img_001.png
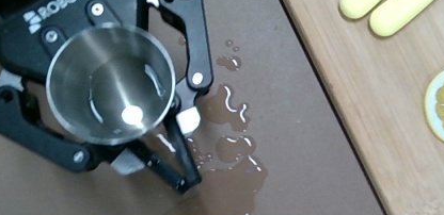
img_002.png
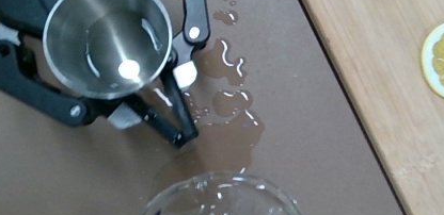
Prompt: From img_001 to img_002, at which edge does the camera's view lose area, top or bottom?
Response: top

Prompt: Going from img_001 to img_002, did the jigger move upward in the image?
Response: yes

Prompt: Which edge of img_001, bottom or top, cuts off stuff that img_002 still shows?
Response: bottom

